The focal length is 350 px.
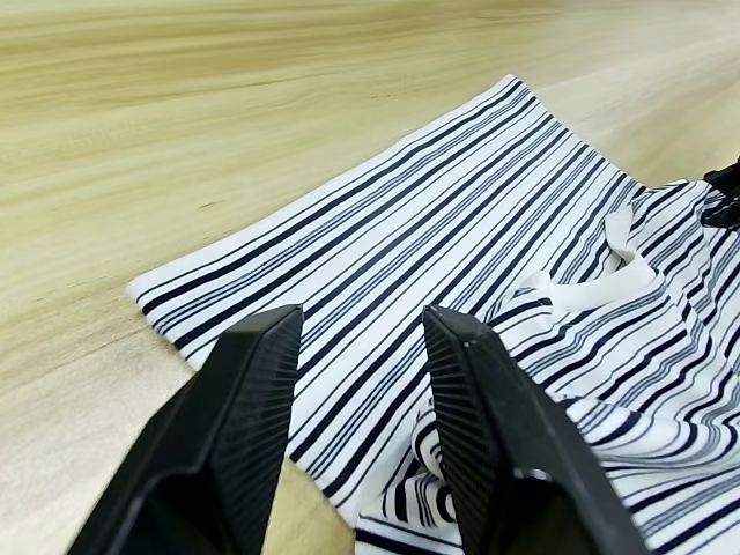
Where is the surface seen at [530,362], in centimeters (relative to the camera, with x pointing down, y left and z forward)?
(3.1, -7.4, 16.6)

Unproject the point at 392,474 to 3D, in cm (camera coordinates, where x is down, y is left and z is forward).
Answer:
(6.6, -0.6, 13.1)

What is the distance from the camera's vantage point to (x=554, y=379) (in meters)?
0.17

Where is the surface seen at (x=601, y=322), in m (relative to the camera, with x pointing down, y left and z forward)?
(0.014, -0.125, 0.194)

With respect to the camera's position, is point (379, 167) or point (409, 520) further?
point (379, 167)

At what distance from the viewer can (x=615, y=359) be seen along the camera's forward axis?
18.3cm

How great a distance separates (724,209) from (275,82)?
319 mm

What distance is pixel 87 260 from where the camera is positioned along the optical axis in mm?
137

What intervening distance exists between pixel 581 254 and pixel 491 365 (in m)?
0.19

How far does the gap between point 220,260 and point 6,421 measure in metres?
0.09

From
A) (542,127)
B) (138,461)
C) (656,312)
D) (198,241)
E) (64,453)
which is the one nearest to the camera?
(138,461)

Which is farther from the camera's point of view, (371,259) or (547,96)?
(547,96)

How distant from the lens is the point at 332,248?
0.571ft

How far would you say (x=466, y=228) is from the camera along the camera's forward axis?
0.680 ft

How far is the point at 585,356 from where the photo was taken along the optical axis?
177mm

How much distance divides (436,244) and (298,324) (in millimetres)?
117

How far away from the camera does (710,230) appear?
250 millimetres

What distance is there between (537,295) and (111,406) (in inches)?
7.58

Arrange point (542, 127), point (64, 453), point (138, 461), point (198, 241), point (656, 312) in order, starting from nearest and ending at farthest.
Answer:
point (138, 461) → point (64, 453) → point (198, 241) → point (656, 312) → point (542, 127)

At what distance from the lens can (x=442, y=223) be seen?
204mm

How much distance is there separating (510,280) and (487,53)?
0.25 meters

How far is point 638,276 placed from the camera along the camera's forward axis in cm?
21.3

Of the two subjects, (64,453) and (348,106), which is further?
(348,106)
